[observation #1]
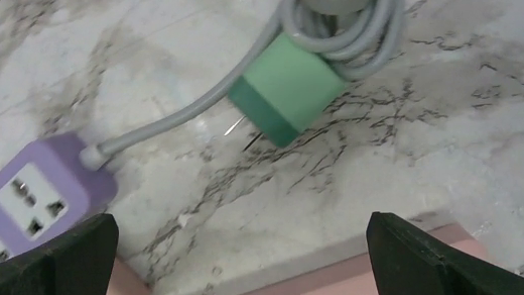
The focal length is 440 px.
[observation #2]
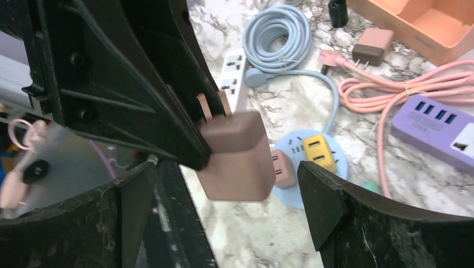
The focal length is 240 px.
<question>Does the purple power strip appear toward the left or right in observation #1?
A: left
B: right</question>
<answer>A</answer>
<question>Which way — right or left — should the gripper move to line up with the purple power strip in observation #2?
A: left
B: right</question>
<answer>B</answer>
